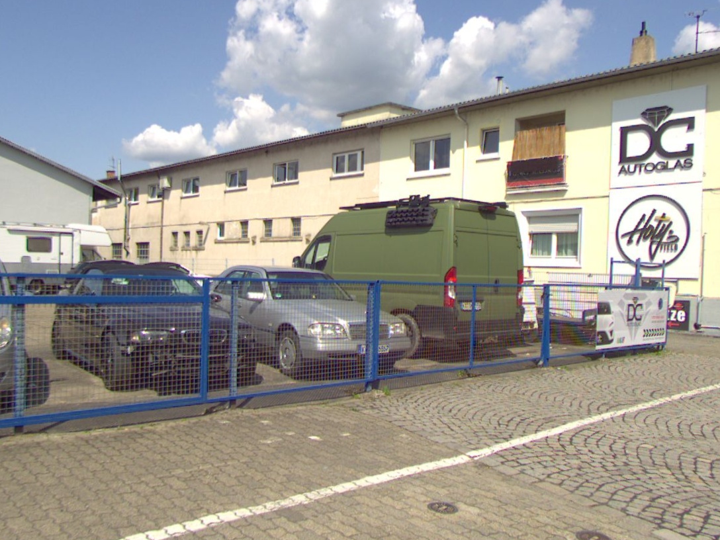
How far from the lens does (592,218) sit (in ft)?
67.9

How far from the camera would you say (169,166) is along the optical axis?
37.7 metres

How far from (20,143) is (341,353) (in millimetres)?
28683

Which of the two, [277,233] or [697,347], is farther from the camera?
[277,233]

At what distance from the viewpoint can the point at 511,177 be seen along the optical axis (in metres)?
22.4

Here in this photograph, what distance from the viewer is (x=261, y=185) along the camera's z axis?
32.5 m

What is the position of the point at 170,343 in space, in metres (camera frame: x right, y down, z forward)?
(-2.05, 0.76, 6.91)

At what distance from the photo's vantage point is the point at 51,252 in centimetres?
2564

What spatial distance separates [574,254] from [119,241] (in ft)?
106

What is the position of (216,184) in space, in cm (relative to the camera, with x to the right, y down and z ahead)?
(-793, -449, 3551)

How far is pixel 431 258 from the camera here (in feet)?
34.5

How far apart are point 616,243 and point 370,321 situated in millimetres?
14568

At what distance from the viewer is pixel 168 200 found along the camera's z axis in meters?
39.2

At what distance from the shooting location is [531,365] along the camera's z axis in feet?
34.7

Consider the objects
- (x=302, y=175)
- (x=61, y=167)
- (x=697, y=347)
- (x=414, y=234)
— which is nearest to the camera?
(x=414, y=234)

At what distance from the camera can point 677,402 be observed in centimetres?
802

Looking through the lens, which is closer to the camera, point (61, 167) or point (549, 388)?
point (549, 388)

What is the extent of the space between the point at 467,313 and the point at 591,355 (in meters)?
3.10

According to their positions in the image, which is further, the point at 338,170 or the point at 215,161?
the point at 215,161

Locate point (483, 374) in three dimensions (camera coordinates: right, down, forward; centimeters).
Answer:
(170, 141, 934)

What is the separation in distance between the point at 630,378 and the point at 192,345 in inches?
262

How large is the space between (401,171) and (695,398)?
18.7 meters

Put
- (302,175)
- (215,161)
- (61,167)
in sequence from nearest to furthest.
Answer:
(302,175) → (61,167) → (215,161)
